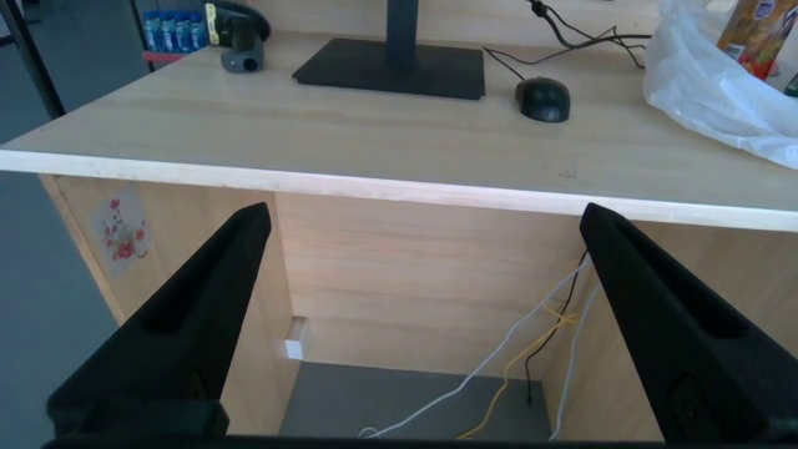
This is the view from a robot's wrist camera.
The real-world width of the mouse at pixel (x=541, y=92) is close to 51 mm.
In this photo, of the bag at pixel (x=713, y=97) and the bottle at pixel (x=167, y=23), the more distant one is the bottle.
